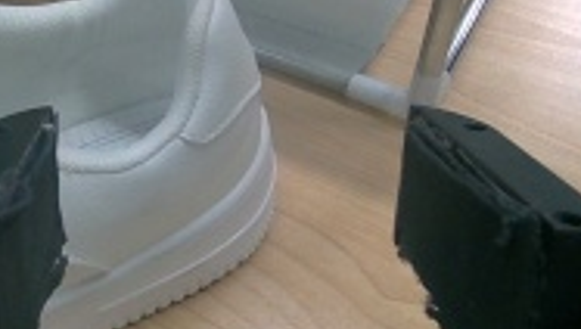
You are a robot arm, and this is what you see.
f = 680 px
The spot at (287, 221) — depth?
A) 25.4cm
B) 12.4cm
A
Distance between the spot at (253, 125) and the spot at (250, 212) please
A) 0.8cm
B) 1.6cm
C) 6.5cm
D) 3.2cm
D
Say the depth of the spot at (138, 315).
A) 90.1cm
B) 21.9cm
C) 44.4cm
B
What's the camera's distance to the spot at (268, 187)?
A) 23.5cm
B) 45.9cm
A
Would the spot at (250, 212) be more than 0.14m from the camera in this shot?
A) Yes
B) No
A
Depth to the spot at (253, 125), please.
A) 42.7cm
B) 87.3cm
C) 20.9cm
C
